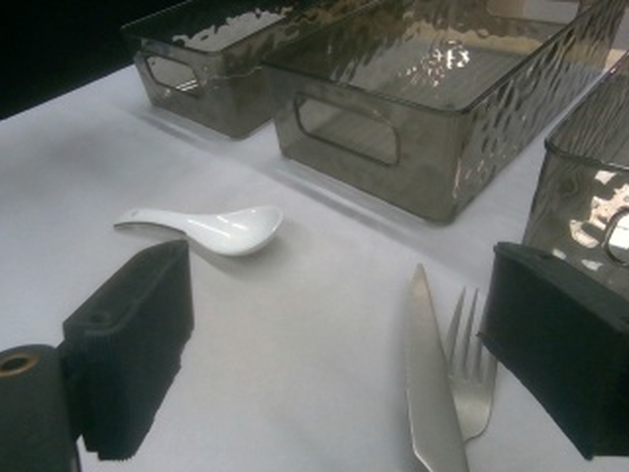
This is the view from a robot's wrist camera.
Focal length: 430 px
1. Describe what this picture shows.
A white spoon, a knife and a fork lie on a white surface in front of several smoky see-through plastic bins, with dark gripper fingers at either side.
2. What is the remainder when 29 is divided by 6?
The remainder is 5.
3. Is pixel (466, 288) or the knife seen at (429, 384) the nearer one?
the knife seen at (429, 384)
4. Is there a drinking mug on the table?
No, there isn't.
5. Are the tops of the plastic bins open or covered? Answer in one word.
Open
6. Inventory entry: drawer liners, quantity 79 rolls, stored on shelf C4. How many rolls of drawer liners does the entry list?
79 rolls
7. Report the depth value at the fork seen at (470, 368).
19.5 centimetres
